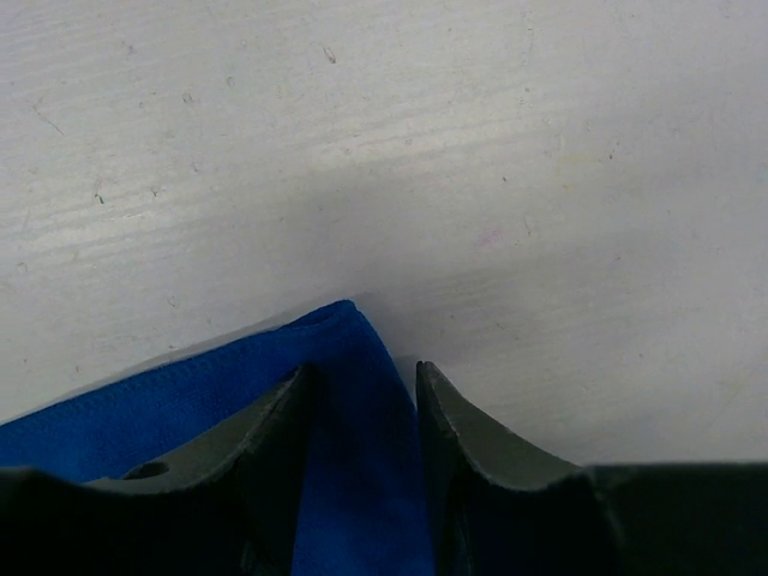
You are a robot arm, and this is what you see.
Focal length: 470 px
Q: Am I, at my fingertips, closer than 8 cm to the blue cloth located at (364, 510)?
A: yes
